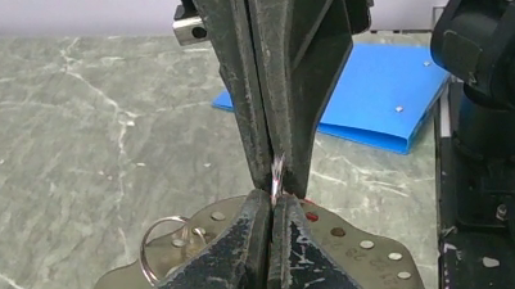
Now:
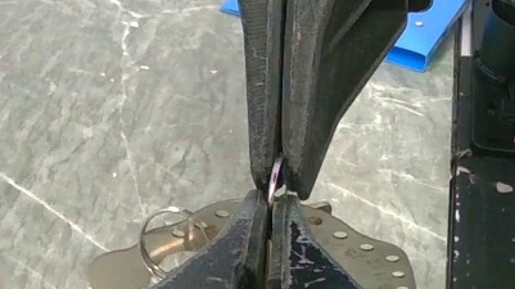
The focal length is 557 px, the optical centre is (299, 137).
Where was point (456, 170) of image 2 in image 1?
[443, 247]
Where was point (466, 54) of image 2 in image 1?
[446, 135]
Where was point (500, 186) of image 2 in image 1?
[486, 261]
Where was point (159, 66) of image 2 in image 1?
[155, 162]
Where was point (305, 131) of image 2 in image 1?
moved
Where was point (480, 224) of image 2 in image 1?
out of view
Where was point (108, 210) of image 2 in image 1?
out of view
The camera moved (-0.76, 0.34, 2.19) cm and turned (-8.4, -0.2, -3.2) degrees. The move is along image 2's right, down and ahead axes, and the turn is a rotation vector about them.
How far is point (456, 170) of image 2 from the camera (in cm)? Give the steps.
Same point in image 1: (443, 247)
Lens distortion: small
Corrected for the turn = (443, 247) rotated by (8.4, 0.2, 3.2) degrees = (438, 172)
Disparity in x = 438 - 456 = -18 px
Pixels from centre = 438 - 299 = 139 px
Depth = (focal length * move right - pixels from centre * move ahead) / disparity = (557 * (-0.76) - 139 * 2.19) / (-18) = (-423.32 - 304.41) / (-18) = -727.73 / (-18) = 40.4 cm
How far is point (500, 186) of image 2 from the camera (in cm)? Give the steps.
Same point in image 1: (486, 261)
Lens distortion: small
Corrected for the turn = (486, 261) rotated by (8.4, 0.2, 3.2) degrees = (479, 188)
Disparity in x = 479 - 500 = -21 px
Pixels from centre = 479 - 299 = 180 px
Depth = (focal length * move right - pixels from centre * move ahead) / disparity = (557 * (-0.76) - 180 * 2.19) / (-21) = (-423.32 - 394.2) / (-21) = -817.52 / (-21) = 38.9 cm
